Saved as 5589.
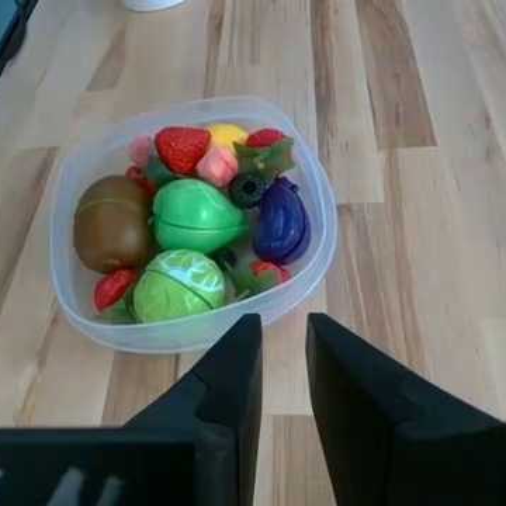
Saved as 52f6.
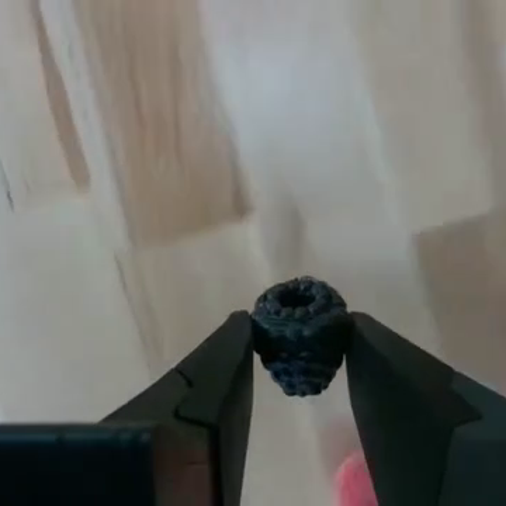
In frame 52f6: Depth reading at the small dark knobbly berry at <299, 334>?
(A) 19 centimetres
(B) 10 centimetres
B

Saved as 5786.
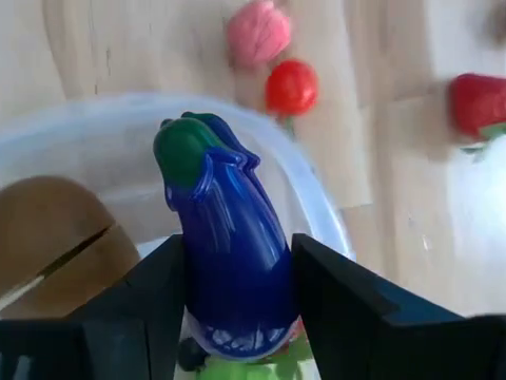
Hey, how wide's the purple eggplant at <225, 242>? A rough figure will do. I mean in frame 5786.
3 centimetres

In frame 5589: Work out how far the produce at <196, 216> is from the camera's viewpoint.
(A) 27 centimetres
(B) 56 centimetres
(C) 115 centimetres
A

